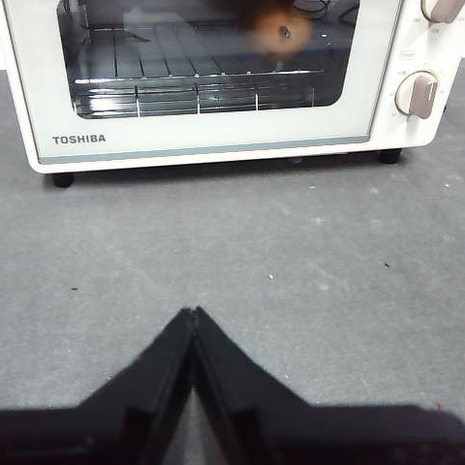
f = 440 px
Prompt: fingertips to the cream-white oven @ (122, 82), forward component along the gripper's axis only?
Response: 10.0 inches.

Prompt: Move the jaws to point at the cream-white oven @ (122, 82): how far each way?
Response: Left by 2.1 inches and up by 2.4 inches.

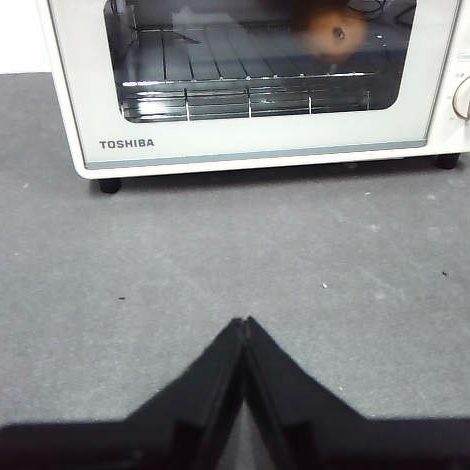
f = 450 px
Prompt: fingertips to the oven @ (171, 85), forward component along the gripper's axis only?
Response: 10.0 inches.

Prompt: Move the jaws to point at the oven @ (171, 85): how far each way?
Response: Left by 2.1 inches and up by 2.4 inches.

